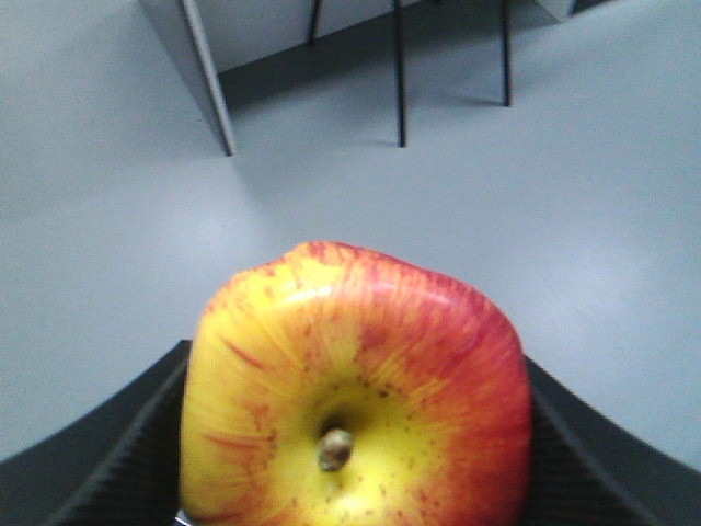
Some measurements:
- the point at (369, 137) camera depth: 1.54 metres
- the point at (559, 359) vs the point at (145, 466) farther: the point at (559, 359)
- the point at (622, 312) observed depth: 1.26 metres
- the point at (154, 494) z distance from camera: 0.10 metres
